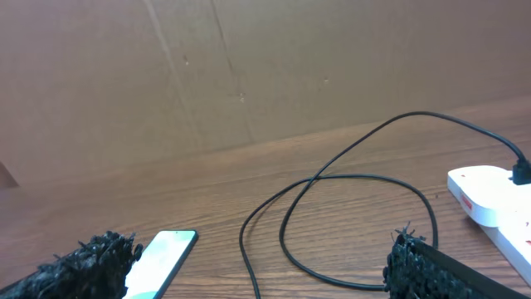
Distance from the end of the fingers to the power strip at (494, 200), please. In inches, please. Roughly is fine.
11

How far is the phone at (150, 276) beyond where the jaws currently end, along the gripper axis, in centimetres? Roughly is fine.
18

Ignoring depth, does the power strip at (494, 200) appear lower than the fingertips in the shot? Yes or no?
No.

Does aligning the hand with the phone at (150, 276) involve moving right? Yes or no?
No.

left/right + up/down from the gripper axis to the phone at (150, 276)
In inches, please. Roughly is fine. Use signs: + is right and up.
(-6, -9)

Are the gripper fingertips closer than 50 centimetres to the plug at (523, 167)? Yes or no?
Yes.

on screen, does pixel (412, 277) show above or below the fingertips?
Below.

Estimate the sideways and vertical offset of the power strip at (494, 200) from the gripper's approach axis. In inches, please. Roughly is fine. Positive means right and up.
(9, -3)

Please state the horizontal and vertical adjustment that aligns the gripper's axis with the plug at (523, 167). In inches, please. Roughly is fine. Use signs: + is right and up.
(9, -2)

